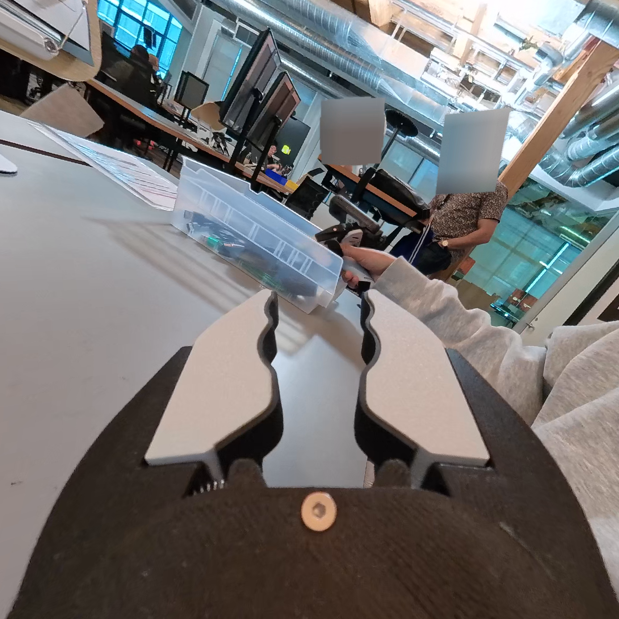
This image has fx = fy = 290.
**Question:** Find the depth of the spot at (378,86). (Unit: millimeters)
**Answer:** about 4580 mm

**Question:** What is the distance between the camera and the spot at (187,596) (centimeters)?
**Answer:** about 4.2 cm

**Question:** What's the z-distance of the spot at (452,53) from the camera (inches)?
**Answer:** about 144.4 in

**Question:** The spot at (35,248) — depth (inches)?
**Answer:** about 10.2 in

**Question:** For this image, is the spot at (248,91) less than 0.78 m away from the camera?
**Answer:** no

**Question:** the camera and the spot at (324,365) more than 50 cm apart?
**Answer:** no

